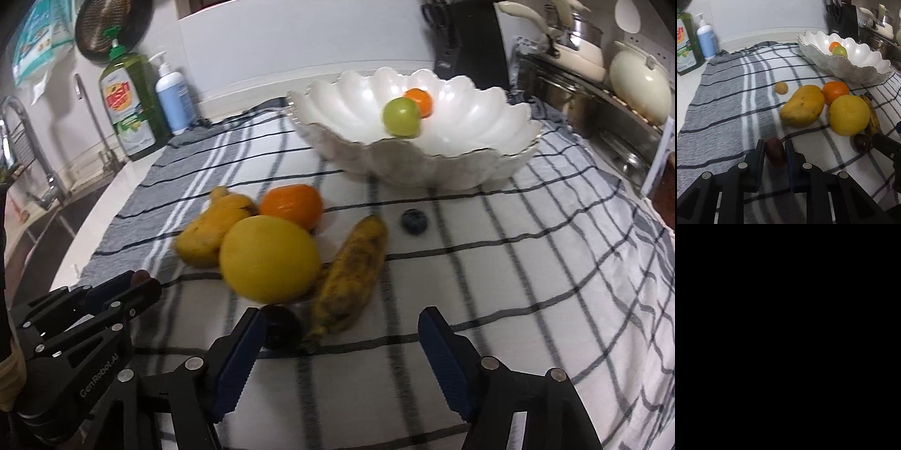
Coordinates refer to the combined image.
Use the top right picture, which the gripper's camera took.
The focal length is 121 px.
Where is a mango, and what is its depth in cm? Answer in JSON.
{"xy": [802, 106], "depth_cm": 14.8}
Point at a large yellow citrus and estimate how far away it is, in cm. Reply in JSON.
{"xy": [849, 115], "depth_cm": 11.9}
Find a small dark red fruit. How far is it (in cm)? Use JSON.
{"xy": [775, 154], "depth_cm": 11.1}
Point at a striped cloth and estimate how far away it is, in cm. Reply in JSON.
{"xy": [721, 105], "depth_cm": 19.9}
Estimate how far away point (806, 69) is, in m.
0.273
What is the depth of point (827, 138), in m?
0.149
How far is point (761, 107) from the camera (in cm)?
19.2
